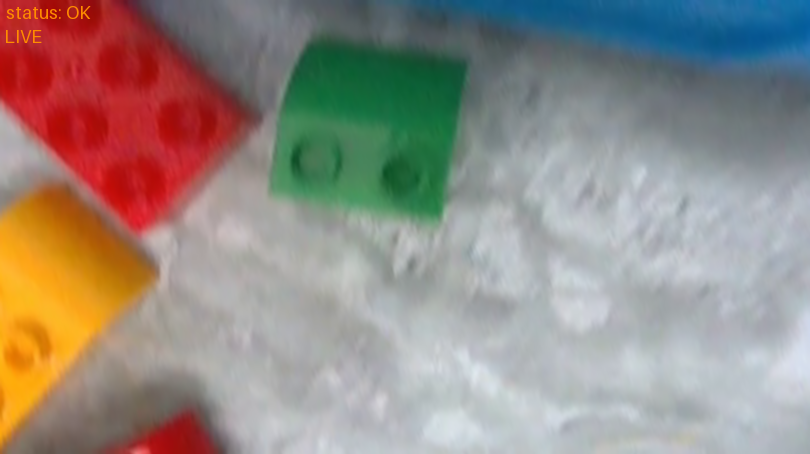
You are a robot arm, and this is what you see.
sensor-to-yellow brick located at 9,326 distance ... 7.0 inches
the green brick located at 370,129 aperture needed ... 1.2 inches
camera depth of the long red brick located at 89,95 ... 6.8 inches
